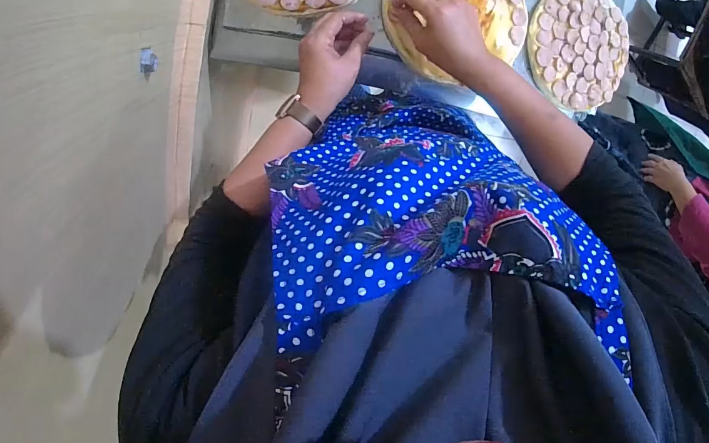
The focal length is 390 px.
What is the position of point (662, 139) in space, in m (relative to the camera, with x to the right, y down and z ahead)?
(0.915, -0.215, 0.844)

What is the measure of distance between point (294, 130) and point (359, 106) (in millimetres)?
128

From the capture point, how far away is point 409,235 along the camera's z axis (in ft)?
0.688

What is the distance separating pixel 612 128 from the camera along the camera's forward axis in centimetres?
97.7

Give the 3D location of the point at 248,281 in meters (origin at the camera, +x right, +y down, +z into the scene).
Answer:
(-0.069, 0.040, 0.243)

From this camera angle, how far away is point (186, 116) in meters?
0.486

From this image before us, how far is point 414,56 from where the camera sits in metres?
0.455

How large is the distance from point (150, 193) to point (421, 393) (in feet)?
1.347

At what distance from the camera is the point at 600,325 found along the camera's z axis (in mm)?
181

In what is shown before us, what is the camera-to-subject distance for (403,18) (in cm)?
40.3

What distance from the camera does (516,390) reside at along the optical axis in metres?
0.168

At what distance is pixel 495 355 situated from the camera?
189 mm

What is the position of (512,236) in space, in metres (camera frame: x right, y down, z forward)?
(0.091, 0.010, 0.209)

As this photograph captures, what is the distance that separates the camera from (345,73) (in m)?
0.409

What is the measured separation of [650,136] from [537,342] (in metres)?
1.101
